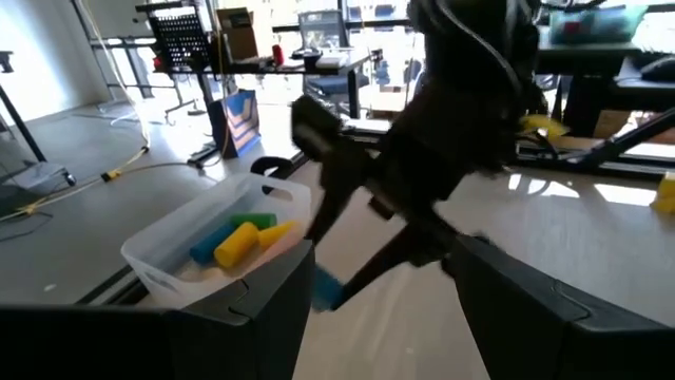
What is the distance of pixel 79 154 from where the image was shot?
3220mm

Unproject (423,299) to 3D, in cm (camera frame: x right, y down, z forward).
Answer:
(9.1, 11.7, 37.7)

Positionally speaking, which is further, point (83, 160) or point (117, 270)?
point (83, 160)

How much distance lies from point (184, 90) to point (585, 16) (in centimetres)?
407.4

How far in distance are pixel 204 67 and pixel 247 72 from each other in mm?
369

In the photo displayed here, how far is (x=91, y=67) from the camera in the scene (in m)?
4.429

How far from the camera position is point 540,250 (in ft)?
1.399

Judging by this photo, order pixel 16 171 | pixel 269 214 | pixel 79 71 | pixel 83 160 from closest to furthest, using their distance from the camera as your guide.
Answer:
pixel 269 214 → pixel 16 171 → pixel 83 160 → pixel 79 71

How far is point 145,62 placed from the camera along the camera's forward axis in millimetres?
4078

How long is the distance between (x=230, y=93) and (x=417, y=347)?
299.6 centimetres

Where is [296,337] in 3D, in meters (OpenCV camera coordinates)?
(-0.011, 0.035, 0.084)

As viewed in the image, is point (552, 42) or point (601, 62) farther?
point (552, 42)

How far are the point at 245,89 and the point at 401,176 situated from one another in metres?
3.134

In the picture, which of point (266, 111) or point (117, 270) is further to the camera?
point (266, 111)

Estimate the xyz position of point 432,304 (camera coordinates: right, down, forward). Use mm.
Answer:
(100, 121, 370)

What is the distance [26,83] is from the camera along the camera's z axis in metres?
3.864

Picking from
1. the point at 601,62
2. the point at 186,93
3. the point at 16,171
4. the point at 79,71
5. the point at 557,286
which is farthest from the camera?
the point at 79,71

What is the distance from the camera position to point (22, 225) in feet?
7.280

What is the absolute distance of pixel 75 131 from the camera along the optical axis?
152.07 inches

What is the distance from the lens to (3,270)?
1.832 meters

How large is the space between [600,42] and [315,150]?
91.1 cm

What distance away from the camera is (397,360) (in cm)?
31.7

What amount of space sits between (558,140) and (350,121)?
45.5cm
